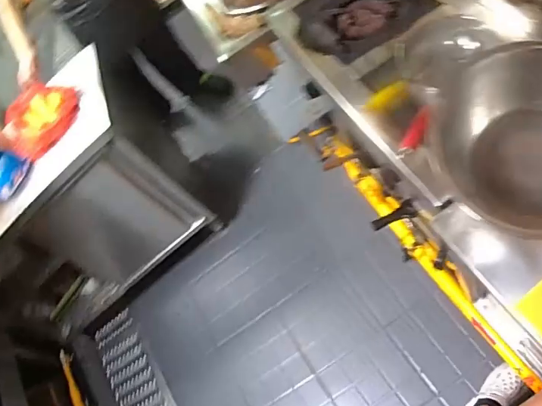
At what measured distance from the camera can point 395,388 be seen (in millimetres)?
1371

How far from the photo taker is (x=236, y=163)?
1.938 metres

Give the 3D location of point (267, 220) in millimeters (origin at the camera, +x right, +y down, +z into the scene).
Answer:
(-15, 65, 1733)

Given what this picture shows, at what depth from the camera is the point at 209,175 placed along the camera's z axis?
194.8 cm

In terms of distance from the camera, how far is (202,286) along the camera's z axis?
176.6cm

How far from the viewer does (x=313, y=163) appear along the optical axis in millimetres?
1689

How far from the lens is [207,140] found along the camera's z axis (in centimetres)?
232.3

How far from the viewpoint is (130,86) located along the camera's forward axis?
2.002 meters

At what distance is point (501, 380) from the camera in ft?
3.900

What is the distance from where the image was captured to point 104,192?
1.396 metres
